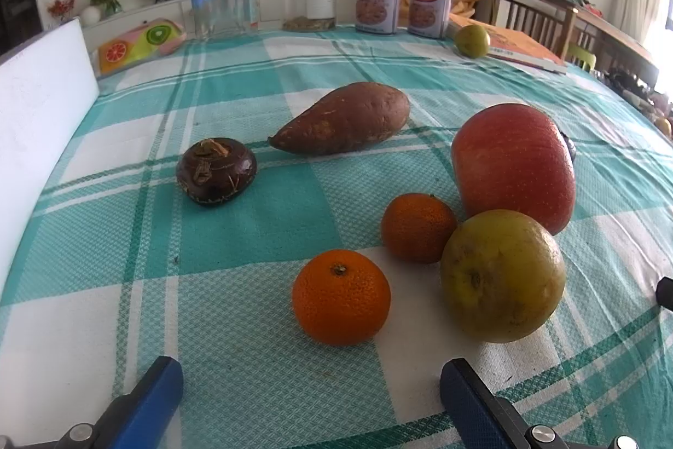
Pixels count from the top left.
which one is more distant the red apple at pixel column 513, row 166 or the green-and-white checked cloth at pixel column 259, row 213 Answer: green-and-white checked cloth
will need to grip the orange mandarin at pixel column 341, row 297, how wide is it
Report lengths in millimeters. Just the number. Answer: 34
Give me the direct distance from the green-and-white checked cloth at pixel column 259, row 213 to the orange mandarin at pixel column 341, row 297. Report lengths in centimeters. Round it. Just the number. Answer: 7
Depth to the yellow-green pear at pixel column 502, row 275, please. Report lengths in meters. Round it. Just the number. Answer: 0.09
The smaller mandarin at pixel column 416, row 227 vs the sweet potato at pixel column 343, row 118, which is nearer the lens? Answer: smaller mandarin
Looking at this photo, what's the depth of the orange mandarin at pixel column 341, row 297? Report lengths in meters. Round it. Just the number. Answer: 0.11
